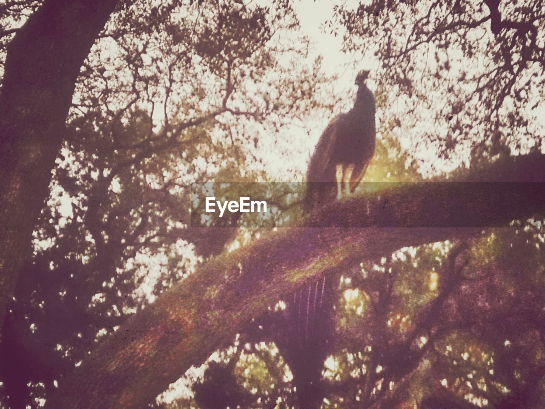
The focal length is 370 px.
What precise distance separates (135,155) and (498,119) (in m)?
9.37

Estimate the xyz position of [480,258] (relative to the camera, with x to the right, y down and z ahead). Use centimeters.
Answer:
(709, 185, 1245)

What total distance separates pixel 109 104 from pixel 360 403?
12304 millimetres

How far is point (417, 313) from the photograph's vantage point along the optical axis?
42.6 ft

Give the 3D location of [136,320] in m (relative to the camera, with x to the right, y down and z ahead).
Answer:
(-1.36, 1.16, 3.67)

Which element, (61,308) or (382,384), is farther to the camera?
(382,384)

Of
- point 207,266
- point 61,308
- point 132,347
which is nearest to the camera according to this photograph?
point 132,347

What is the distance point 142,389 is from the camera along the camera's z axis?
345cm

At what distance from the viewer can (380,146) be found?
10039mm

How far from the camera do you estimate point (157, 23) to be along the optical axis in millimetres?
8766

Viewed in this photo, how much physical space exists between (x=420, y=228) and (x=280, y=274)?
1630 millimetres

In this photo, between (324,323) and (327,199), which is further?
(324,323)

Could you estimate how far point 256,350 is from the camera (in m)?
13.4

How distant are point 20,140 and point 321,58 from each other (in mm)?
7767

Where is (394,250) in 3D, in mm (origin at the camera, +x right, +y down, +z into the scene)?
(1430, 542, 4281)

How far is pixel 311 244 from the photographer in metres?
4.00

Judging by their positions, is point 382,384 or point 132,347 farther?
point 382,384

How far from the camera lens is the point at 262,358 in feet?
44.6

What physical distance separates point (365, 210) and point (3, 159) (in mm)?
3862

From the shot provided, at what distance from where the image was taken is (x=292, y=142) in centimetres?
1076

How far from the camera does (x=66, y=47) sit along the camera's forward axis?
427 centimetres

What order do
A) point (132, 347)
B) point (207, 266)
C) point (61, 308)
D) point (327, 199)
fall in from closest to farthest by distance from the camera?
point (132, 347) < point (207, 266) < point (327, 199) < point (61, 308)

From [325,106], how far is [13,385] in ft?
37.2
